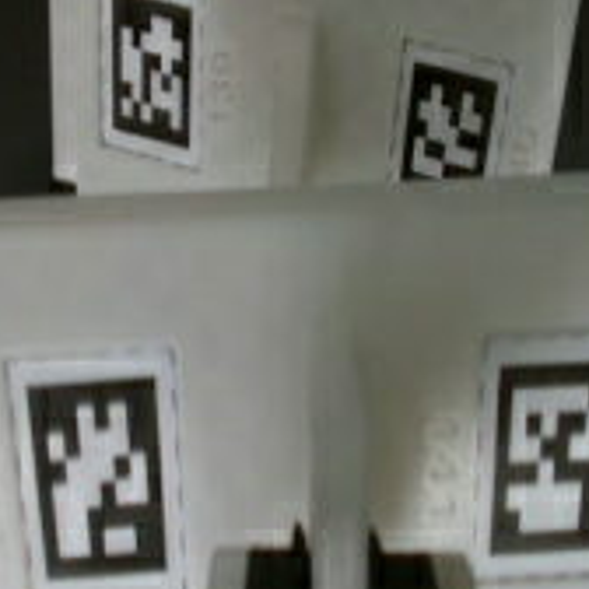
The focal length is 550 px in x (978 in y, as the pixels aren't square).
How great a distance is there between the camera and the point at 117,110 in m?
0.150

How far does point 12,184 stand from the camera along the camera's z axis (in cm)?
16.8

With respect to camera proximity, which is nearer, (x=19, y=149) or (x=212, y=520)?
(x=212, y=520)

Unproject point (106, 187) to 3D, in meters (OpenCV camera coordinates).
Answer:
(-0.052, -0.017, 0.155)

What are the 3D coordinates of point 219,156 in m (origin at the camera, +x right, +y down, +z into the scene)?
(-0.020, -0.021, 0.150)

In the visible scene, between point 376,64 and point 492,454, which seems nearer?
point 492,454

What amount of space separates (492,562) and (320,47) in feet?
0.284

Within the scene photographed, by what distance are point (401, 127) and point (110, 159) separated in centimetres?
7.9

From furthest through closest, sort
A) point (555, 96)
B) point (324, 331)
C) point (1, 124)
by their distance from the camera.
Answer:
point (1, 124) > point (555, 96) > point (324, 331)

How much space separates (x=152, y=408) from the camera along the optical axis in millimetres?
84

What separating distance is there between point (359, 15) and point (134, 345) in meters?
0.085

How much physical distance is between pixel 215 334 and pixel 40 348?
26mm

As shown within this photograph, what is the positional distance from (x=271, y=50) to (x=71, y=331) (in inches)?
3.09

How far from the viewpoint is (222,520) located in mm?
87

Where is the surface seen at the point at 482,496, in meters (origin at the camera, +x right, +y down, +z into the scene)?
(0.029, 0.018, 0.086)

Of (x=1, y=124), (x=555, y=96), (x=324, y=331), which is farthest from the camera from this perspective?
(x=1, y=124)

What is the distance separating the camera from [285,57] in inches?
4.92

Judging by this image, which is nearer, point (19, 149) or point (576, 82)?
point (576, 82)

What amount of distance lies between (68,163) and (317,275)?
0.102 meters

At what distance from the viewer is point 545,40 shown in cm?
14.1

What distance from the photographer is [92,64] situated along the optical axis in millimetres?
149

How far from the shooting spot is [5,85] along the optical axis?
162 mm

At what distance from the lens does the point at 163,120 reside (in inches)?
5.89
